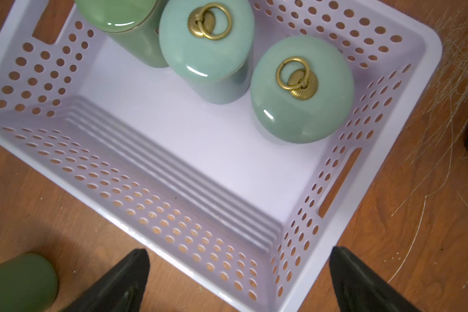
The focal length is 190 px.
1. Answer false or true: the green canister near (122, 8) is to the right of the tea canister near (208, 20).
false
2. Answer true or false: the green canister near (122, 8) is to the left of the tea canister near (208, 20).
true
